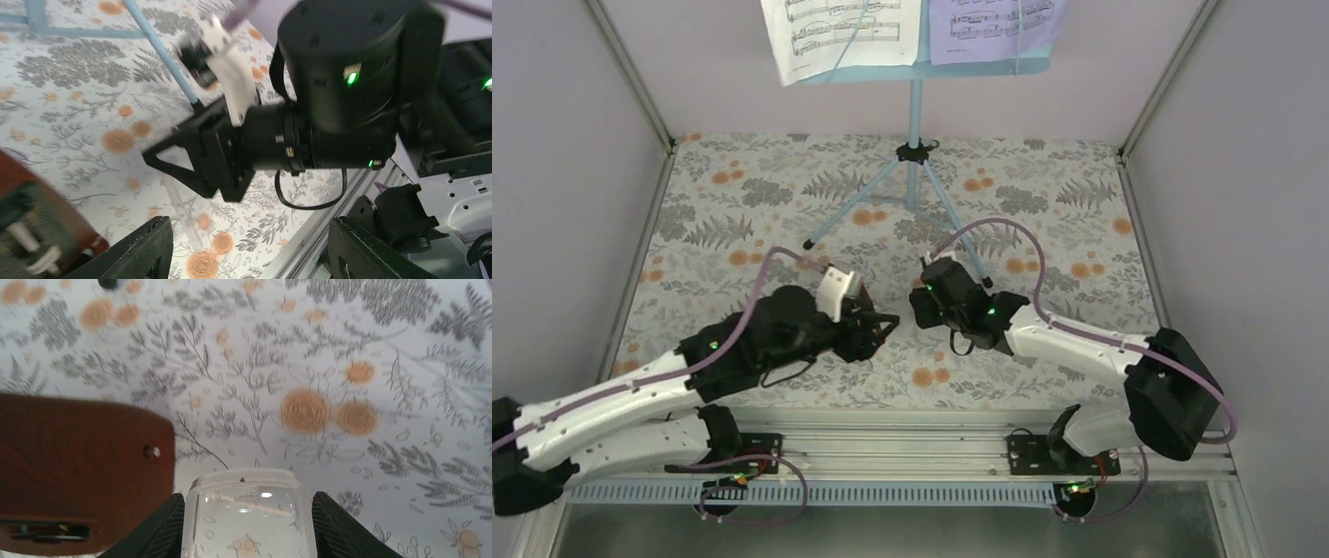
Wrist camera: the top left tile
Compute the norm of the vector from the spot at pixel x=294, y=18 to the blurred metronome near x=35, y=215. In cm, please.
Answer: 16.3 centimetres.
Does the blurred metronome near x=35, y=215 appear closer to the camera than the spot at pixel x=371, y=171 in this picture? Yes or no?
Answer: Yes.
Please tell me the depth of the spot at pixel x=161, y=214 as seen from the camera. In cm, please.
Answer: 32.4 centimetres.
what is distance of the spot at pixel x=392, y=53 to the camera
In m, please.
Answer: 0.111 metres.
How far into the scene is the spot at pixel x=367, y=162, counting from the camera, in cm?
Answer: 16.8 centimetres.
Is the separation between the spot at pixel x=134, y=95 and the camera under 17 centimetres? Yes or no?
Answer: No.
